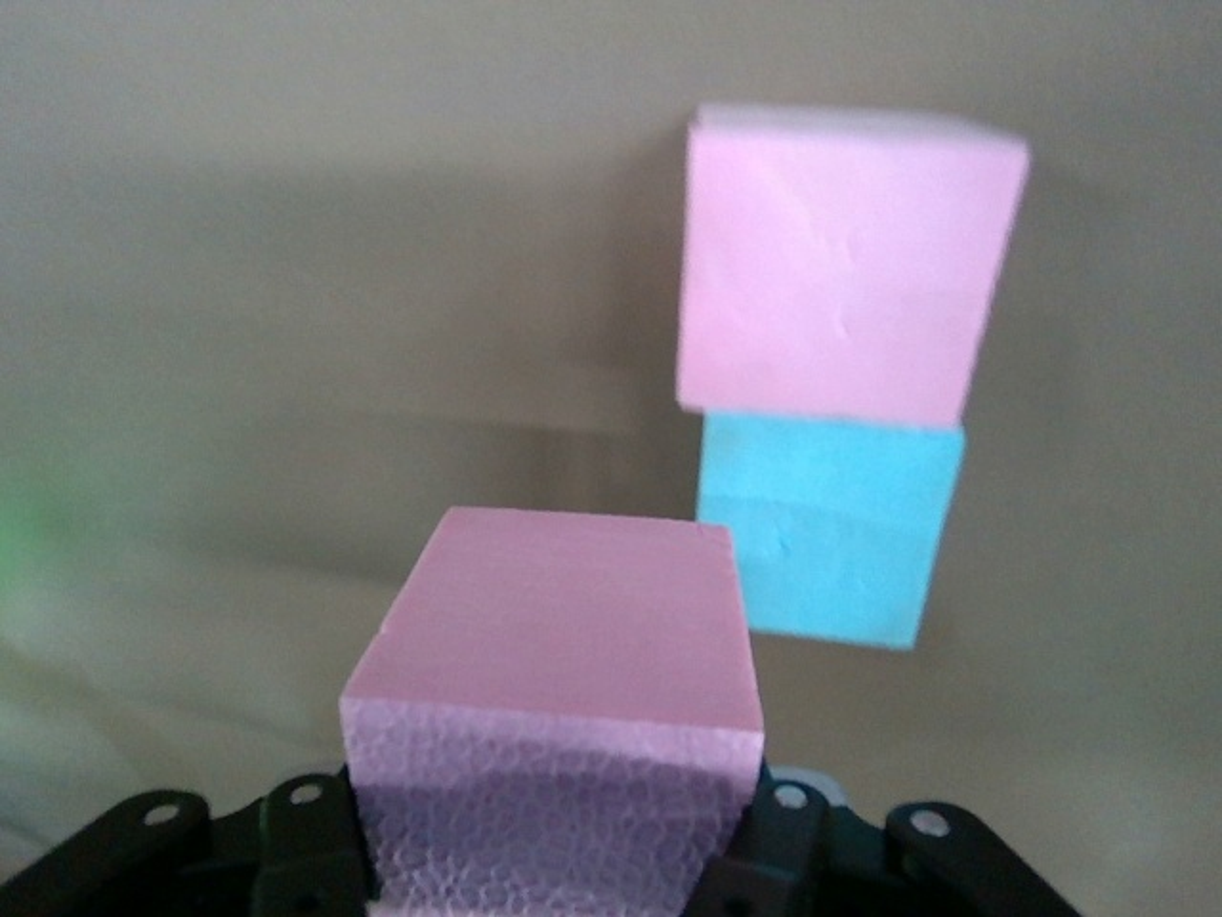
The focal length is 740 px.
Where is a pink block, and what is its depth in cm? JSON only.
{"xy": [850, 230], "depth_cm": 14.5}
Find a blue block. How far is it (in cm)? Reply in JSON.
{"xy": [833, 507], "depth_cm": 17.5}
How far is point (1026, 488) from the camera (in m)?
0.229
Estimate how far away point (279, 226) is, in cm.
22.5
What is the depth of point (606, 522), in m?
0.149
